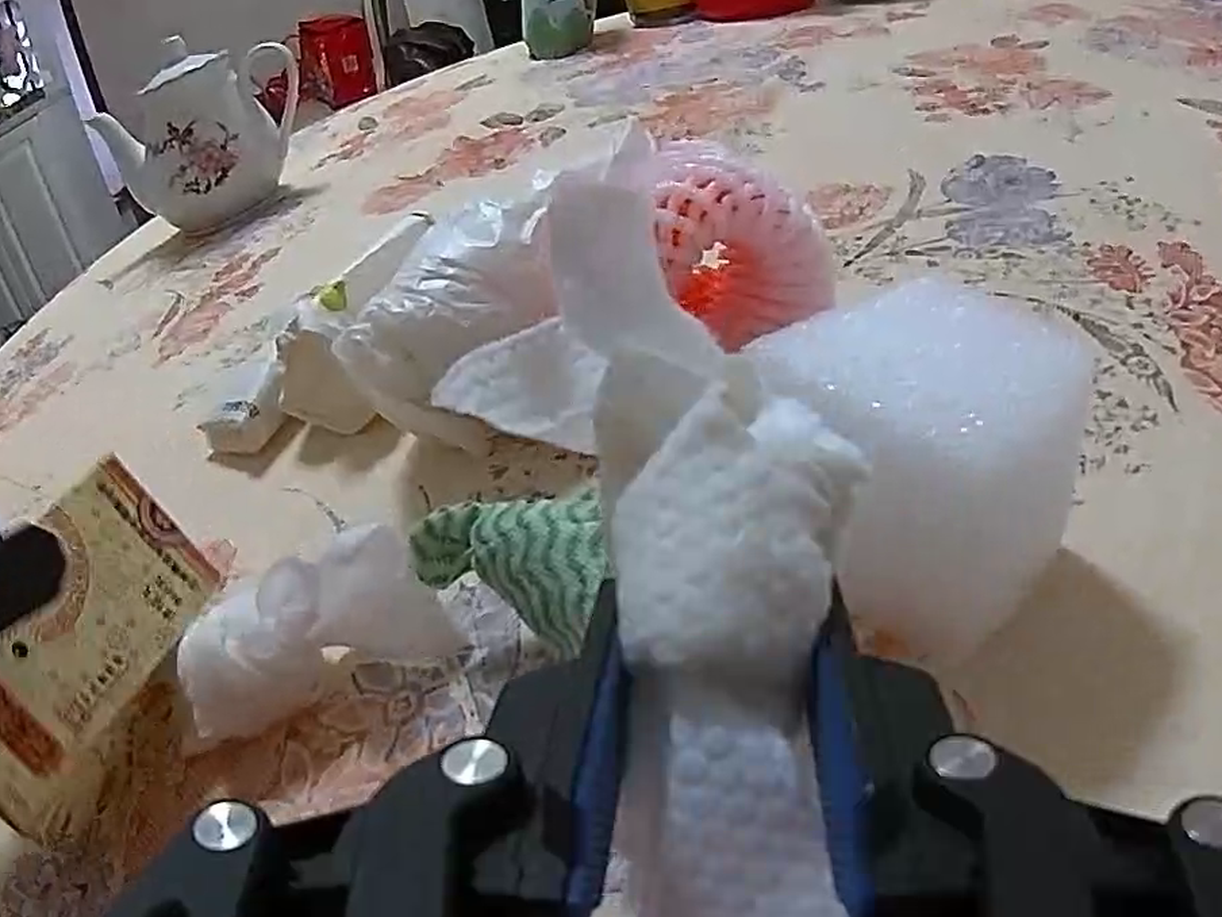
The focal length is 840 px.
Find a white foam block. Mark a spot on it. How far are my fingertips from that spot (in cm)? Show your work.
Where the fingertips would meet: pixel (729, 630), depth ≈ 12.9 cm
White foam block: pixel (960, 392), depth ≈ 15.8 cm
Forward = object depth - fingertip depth = 15.8 - 12.9 = 2.9 cm
Right of the fingertips ≈ 4.5 cm
Down from the fingertips ≈ -3.8 cm
Distance = √(forward² + right² + down²) = √(2.9² + 4.5² + (-3.8)²) = 6.6 cm
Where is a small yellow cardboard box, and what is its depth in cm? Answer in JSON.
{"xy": [73, 685], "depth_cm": 14.4}
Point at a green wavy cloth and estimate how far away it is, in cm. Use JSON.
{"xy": [538, 551], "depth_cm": 17.7}
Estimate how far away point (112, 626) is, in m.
0.16
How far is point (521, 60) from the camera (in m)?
0.89
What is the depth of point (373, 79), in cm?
263.4
